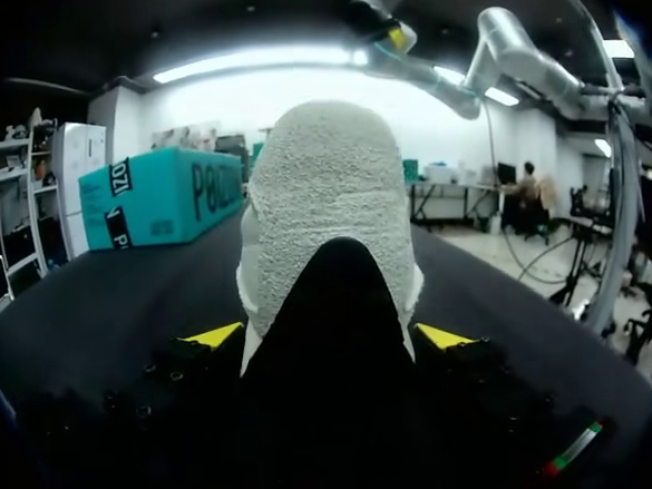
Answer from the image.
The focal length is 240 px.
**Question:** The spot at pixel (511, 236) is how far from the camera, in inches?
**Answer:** 111.0 in.

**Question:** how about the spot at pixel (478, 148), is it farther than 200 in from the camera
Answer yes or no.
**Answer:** No.

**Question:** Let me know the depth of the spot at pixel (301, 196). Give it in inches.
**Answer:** 3.2 in.

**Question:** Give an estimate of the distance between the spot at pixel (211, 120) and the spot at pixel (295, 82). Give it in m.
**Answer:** 1.299 m.

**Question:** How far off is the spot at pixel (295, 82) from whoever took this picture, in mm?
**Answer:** 2695 mm.

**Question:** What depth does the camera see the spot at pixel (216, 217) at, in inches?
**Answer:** 18.5 in.

